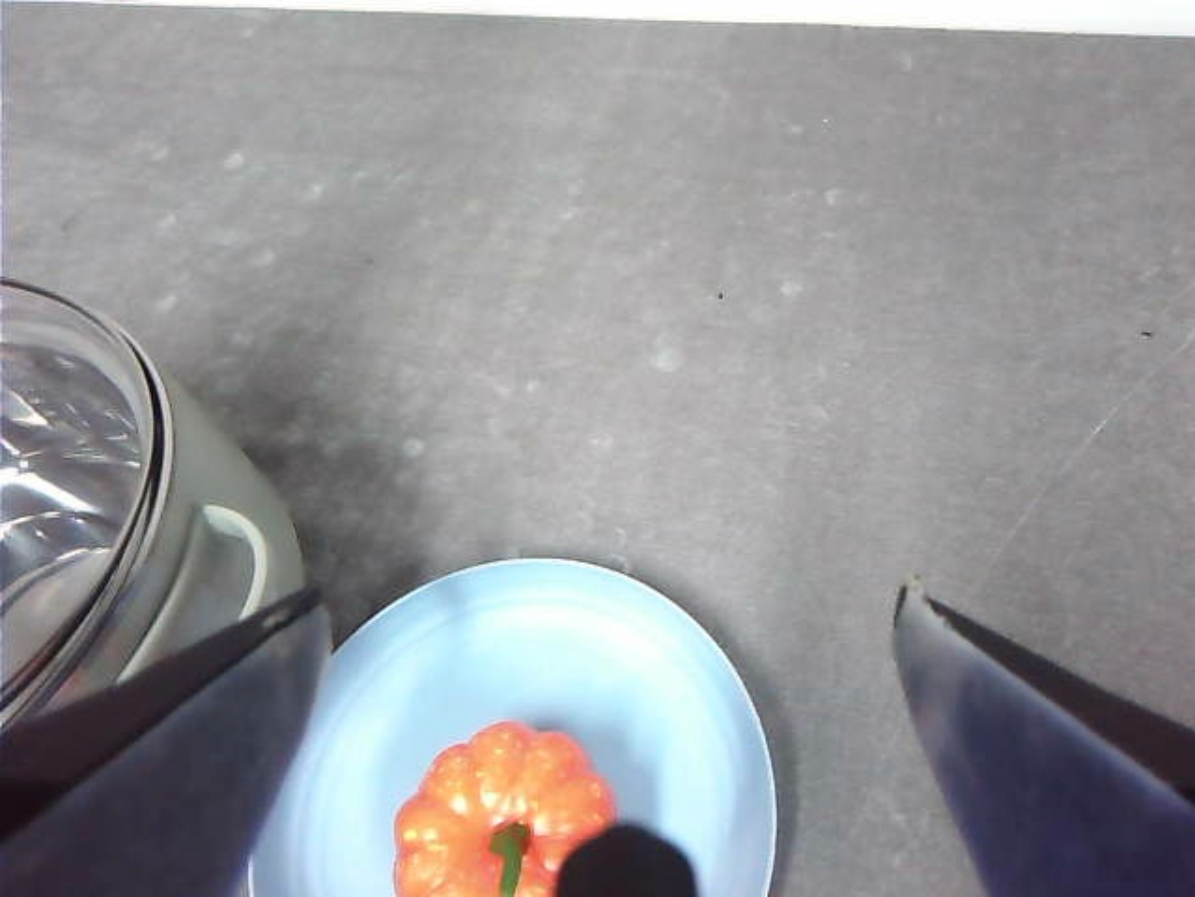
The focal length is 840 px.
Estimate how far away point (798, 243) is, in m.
0.507
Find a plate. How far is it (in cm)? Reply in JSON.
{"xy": [559, 673], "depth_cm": 36.7}
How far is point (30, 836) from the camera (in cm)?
7.0
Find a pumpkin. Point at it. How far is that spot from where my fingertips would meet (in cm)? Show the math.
Where the fingertips would meet: pixel (611, 608), depth ≈ 13.4 cm
Pumpkin: pixel (499, 808), depth ≈ 28.5 cm
Forward = object depth − fingertip depth = 28.5 − 13.4 = 15.1 cm
Right of the fingertips ≈ -3.8 cm
Down from the fingertips ≈ 9.6 cm
Total distance = √(forward² + right² + down²) = √(15.1² + (-3.8)² + 9.6²) = 18.3 cm
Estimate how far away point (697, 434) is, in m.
0.435
